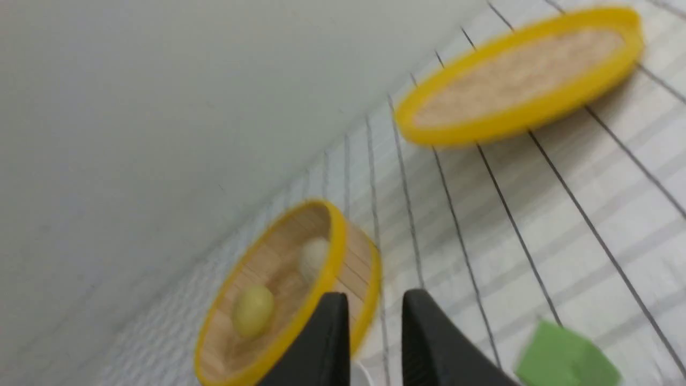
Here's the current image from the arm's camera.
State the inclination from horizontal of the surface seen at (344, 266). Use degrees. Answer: 86 deg
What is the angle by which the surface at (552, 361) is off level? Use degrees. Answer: 5 deg
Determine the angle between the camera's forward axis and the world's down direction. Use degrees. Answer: 67 deg
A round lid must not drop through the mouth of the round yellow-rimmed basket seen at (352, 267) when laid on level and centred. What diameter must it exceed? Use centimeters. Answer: 21 centimetres
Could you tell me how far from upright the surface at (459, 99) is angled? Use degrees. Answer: 68 deg
